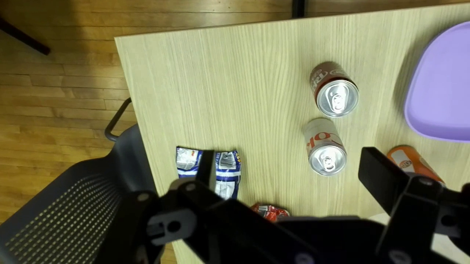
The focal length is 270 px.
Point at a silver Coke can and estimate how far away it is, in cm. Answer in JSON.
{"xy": [325, 147], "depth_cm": 39.4}
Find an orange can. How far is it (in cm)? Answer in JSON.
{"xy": [404, 155], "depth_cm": 45.7}
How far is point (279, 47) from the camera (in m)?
0.441
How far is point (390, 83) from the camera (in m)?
0.441
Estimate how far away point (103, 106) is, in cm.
139.9
